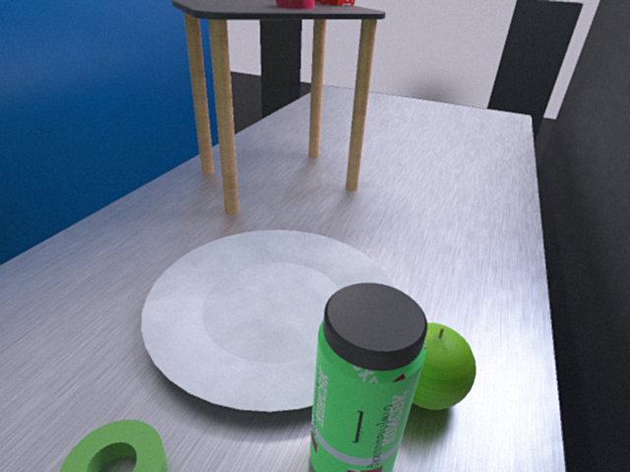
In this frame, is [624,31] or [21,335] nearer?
[21,335]

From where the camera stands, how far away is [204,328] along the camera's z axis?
41.1 centimetres

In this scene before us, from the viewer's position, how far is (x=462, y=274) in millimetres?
511

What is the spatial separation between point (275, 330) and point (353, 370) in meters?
0.20

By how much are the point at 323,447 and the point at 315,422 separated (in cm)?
1.7

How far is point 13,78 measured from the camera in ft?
2.54

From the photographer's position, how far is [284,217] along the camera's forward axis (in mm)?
606

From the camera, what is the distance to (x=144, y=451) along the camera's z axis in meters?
0.29

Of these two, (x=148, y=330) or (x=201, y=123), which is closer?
(x=148, y=330)

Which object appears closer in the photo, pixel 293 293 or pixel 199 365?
pixel 199 365

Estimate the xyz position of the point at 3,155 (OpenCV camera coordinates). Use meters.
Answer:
(-0.602, -0.155, 0.794)

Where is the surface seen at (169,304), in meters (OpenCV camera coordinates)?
(-0.151, 0.071, 0.426)

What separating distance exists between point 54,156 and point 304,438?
862 millimetres

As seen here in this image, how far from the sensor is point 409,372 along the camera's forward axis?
0.731 ft

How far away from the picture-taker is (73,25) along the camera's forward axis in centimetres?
85.8

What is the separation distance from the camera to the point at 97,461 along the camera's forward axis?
0.29 metres

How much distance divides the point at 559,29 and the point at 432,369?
2607 millimetres

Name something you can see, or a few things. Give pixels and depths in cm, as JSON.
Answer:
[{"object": "plate", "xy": [249, 316], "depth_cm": 42.9}, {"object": "jar", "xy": [365, 378], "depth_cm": 21.8}]
